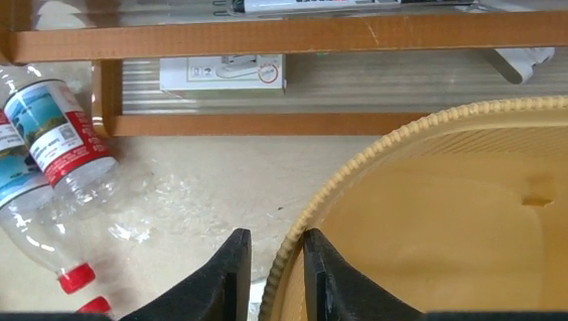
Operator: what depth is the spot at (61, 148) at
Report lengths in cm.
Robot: About 39.4 cm
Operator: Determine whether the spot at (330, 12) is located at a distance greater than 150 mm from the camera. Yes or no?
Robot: Yes
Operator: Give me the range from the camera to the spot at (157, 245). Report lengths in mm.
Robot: About 446 mm
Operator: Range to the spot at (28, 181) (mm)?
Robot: About 408 mm
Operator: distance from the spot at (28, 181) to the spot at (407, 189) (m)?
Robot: About 0.372 m
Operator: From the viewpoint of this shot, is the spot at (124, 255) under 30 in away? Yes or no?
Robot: Yes
